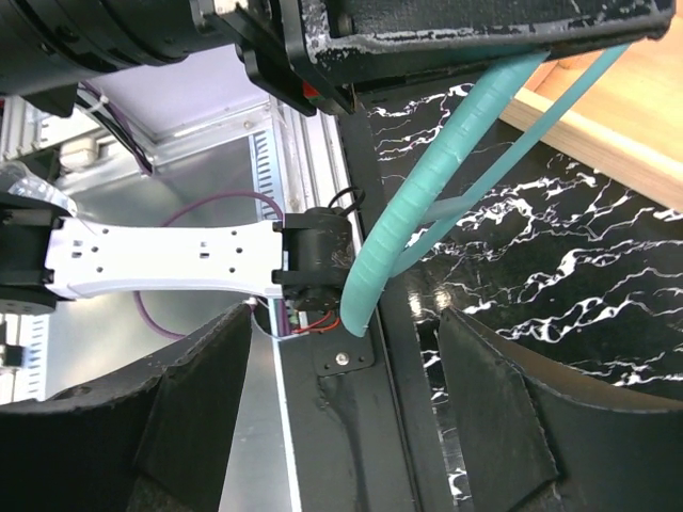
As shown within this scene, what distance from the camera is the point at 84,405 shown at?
0.065 meters

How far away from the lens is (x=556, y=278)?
0.447m

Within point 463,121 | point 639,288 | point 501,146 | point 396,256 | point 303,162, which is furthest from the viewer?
point 303,162

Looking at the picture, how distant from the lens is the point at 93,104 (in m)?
0.544

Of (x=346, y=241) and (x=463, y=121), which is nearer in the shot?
(x=463, y=121)

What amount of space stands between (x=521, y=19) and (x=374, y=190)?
44.2 cm

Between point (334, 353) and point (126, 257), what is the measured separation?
0.775 feet

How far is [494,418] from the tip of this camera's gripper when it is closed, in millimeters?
68

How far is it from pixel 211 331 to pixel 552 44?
0.369 feet

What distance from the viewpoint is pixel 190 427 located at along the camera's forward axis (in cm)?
9.4

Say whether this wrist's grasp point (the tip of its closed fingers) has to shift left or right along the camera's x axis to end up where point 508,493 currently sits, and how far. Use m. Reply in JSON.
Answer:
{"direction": "right", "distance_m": 0.036}

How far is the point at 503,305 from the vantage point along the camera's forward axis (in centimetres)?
45.2

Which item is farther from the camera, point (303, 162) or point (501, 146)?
point (303, 162)

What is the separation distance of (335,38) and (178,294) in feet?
1.718

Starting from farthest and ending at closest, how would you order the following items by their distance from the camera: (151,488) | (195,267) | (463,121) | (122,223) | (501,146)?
(122,223) > (501,146) > (195,267) > (463,121) > (151,488)

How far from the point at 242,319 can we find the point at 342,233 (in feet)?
0.826

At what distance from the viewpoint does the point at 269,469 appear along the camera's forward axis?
457mm

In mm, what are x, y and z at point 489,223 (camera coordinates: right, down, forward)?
(166, -43, 483)

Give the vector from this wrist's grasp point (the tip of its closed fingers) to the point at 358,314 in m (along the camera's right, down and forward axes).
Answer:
(0.006, 0.001, 0.009)

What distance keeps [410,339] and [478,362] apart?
0.369m

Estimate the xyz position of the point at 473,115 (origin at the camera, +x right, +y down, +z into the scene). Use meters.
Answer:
(0.033, -0.038, 0.109)

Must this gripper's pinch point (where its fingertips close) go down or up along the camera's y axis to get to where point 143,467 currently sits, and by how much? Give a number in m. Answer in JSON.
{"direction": "down", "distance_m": 0.017}

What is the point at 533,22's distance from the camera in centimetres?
9.3

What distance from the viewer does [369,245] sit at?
137mm

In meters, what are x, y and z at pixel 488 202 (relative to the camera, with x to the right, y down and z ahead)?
(0.167, -0.069, 0.490)

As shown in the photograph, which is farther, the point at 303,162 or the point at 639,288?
the point at 303,162

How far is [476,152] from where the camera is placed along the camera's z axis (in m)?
0.512
